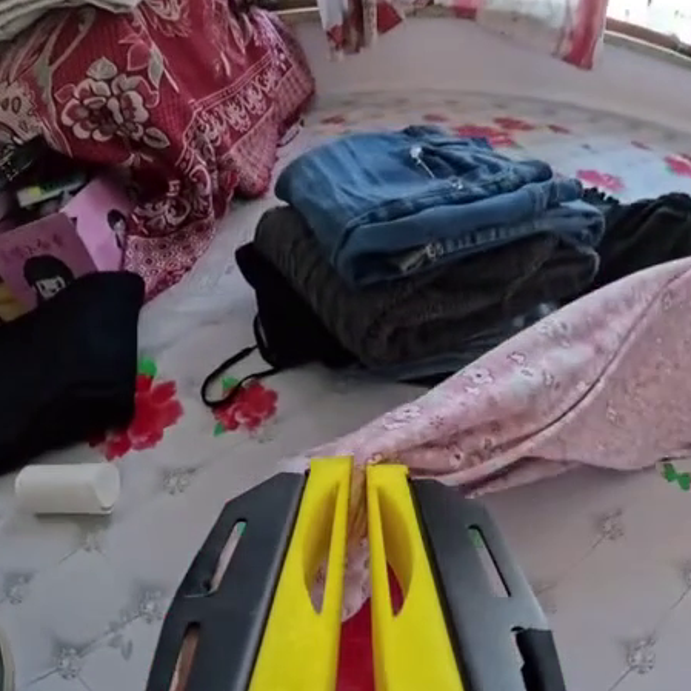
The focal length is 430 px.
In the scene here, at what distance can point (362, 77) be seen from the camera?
1603 mm

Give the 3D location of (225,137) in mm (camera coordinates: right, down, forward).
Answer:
(-284, -512, 998)

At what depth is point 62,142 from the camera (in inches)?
26.05

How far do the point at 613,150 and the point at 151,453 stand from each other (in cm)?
154.5

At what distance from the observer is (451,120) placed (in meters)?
1.43

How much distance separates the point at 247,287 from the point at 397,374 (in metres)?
0.34

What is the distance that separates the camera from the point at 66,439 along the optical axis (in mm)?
551

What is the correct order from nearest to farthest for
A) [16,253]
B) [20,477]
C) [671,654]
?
[671,654] → [20,477] → [16,253]

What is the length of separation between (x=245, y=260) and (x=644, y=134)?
1.60 meters

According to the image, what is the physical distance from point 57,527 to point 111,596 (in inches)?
5.57

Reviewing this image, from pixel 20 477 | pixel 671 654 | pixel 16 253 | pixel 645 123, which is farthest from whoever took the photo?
pixel 645 123

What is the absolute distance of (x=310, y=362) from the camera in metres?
0.63

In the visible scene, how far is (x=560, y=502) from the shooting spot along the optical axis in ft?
1.45

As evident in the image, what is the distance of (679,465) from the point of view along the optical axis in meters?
0.46

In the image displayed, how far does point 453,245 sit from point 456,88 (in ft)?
4.98

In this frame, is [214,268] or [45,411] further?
[214,268]

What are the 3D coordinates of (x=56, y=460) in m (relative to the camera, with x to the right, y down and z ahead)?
(-0.430, 0.145, 0.545)

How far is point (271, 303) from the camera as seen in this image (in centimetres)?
63.9

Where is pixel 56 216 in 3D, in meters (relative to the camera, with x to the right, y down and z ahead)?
(-0.472, -0.240, 0.633)

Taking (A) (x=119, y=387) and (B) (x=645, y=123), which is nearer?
(A) (x=119, y=387)

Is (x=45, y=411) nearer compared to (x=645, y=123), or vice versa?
(x=45, y=411)

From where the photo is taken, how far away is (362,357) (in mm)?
481

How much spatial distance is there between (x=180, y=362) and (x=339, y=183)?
1.208ft
